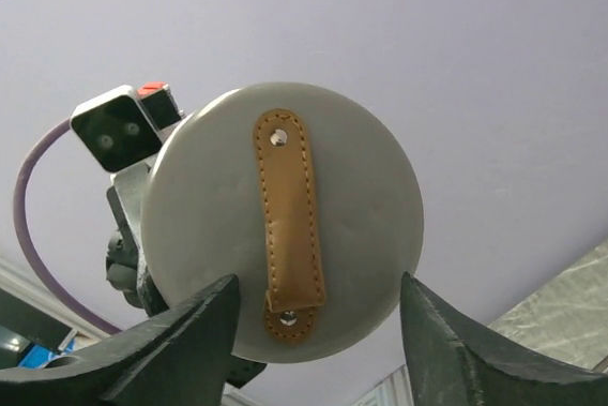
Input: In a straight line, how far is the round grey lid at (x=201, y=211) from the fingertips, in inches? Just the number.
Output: 1.8
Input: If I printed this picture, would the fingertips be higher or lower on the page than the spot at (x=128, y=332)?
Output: higher
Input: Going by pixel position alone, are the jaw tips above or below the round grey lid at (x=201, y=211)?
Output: below
